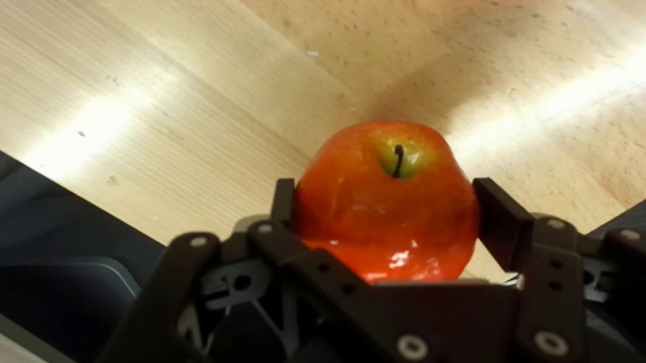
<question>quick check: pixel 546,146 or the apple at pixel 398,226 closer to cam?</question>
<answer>the apple at pixel 398,226</answer>
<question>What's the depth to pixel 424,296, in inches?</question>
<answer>approx. 3.5 in</answer>
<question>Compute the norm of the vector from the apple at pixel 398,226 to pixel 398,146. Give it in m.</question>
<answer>approx. 0.035 m</answer>
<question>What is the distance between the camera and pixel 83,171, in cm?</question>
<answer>approx. 22.8 cm</answer>
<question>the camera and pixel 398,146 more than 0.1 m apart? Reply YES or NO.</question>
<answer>YES</answer>
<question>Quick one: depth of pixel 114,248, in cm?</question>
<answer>approx. 97.2 cm</answer>
